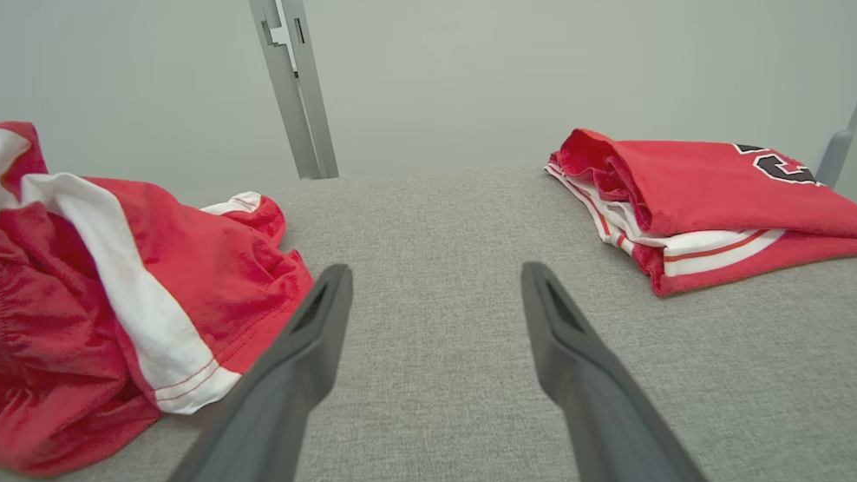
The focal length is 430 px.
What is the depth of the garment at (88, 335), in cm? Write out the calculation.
Physical size ~ 13.4 cm
Endpoints: (88, 178), (88, 463)
Apparent size = 463 - 178 = 285 px
Distance = focal length * physical size / apparent size = 430 * 13.4 / 285 = 20.2 cm
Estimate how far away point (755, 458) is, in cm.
17.9
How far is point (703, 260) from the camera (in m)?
0.262
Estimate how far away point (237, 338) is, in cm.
22.6
